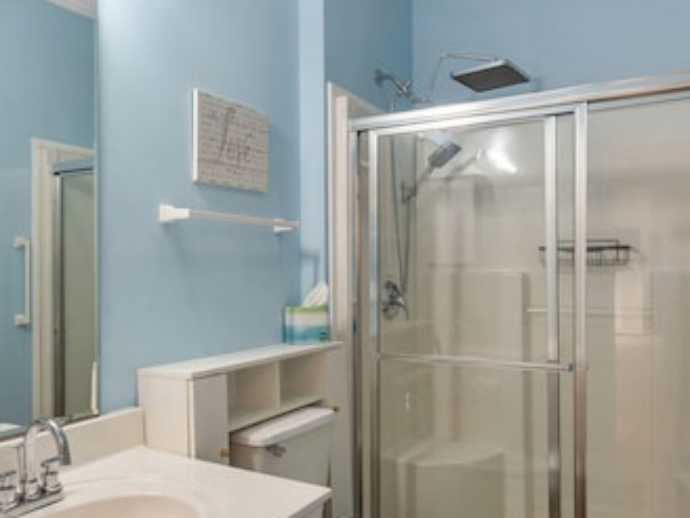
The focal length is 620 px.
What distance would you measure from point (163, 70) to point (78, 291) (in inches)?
26.9

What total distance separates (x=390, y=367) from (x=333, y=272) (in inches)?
17.7

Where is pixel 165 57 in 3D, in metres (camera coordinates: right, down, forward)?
(-0.51, -0.57, 1.71)

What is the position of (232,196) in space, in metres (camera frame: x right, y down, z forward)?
(-0.37, -0.20, 2.00)

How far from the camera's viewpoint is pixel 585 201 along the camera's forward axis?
2.28 meters

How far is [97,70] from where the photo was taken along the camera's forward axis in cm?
149

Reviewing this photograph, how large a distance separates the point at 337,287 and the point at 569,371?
858mm

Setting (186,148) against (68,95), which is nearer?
(68,95)

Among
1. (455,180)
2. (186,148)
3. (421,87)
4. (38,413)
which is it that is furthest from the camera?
(421,87)

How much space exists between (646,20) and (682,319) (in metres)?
1.29

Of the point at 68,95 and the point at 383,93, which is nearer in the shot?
the point at 68,95

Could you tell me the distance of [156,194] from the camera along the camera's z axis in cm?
167

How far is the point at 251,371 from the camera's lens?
1.96 m

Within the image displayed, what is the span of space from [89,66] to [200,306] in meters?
0.74

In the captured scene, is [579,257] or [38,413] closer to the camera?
[38,413]

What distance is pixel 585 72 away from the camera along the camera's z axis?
2930 mm

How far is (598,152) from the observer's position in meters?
2.32

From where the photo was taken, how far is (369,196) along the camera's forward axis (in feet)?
8.27

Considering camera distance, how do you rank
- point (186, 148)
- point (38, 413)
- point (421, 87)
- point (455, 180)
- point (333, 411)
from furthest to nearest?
point (421, 87) > point (455, 180) > point (333, 411) > point (186, 148) > point (38, 413)

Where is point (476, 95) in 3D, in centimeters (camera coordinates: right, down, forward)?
(61, -78, 314)

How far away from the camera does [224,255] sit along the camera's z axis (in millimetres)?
1953

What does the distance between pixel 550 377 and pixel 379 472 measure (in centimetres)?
76

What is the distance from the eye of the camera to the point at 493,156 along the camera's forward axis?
246 centimetres
